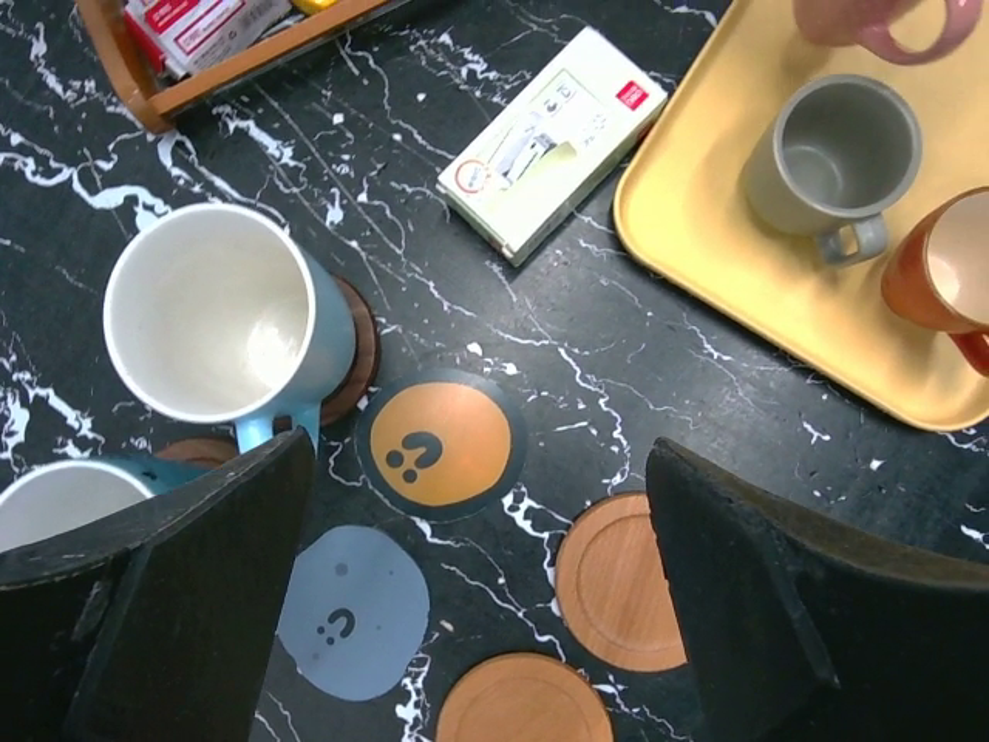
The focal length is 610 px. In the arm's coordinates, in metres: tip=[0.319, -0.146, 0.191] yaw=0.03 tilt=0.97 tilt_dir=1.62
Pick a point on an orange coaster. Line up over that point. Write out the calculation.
Orange coaster: pixel (441, 449)
Where the gripper would land: (491, 444)
Gap right in the picture ≈ -0.027 m
Gap up in the picture ≈ -0.002 m
Picture right, in the arm's axes = (cos(yaw), sin(yaw)) = (cos(0.03), sin(0.03)) = (1.000, 0.030)
Picture up, in the arm's axes = (-sin(yaw), cos(yaw)) = (-0.030, 1.000)
Move = gap right × picture right + gap up × picture up = -0.027 × (1.000, 0.030) + (-0.002) × (-0.030, 1.000) = (-0.027, -0.003) m
Goal = tip + move = (0.319, -0.146) + (-0.027, -0.003) = (0.292, -0.149) m
Distance to move = √((-0.027)² + (-0.003)²) = 0.027 m
Already lined up (within 0.02 m)? 0.027 ≥ 0.02, so no
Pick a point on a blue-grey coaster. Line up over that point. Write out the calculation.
Blue-grey coaster: pixel (357, 611)
Where the gripper would land: (491, 444)
Gap right in the picture ≈ -0.070 m
Gap up in the picture ≈ -0.088 m
Picture right, in the arm's axes = (cos(yaw), sin(yaw)) = (cos(0.03), sin(0.03)) = (1.000, 0.030)
Picture up, in the arm's axes = (-sin(yaw), cos(yaw)) = (-0.030, 1.000)
Move = gap right × picture right + gap up × picture up = -0.070 × (1.000, 0.030) + (-0.088) × (-0.030, 1.000) = (-0.067, -0.090) m
Goal = tip + move = (0.319, -0.146) + (-0.067, -0.090) = (0.252, -0.236) m
Distance to move = √((-0.067)² + (-0.090)²) = 0.112 m
Already lined up (within 0.02 m)? 0.112 ≥ 0.02, so no
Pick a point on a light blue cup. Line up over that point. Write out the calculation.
Light blue cup: pixel (218, 317)
Where the gripper would land: (491, 444)
Gap right in the picture ≈ -0.129 m
Gap up in the picture ≈ 0.059 m
Picture right, in the arm's axes = (cos(yaw), sin(yaw)) = (cos(0.03), sin(0.03)) = (1.000, 0.030)
Picture up, in the arm's axes = (-sin(yaw), cos(yaw)) = (-0.030, 1.000)
Move = gap right × picture right + gap up × picture up = -0.129 × (1.000, 0.030) + 0.059 × (-0.030, 1.000) = (-0.131, 0.055) m
Goal = tip + move = (0.319, -0.146) + (-0.131, 0.055) = (0.188, -0.091) m
Distance to move = √((-0.131)² + 0.055²) = 0.142 m
Already lined up (within 0.02 m)? 0.142 ≥ 0.02, so no
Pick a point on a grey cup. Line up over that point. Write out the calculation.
Grey cup: pixel (827, 155)
Where the gripper would land: (491, 444)
Gap right in the picture ≈ 0.174 m
Gap up in the picture ≈ 0.151 m
Picture right, in the arm's axes = (cos(yaw), sin(yaw)) = (cos(0.03), sin(0.03)) = (1.000, 0.030)
Picture up, in the arm's axes = (-sin(yaw), cos(yaw)) = (-0.030, 1.000)
Move = gap right × picture right + gap up × picture up = 0.174 × (1.000, 0.030) + 0.151 × (-0.030, 1.000) = (0.169, 0.156) m
Goal = tip + move = (0.319, -0.146) + (0.169, 0.156) = (0.488, 0.010) m
Distance to move = √(0.169² + 0.156²) = 0.230 m
Already lined up (within 0.02 m)? 0.230 ≥ 0.02, so no
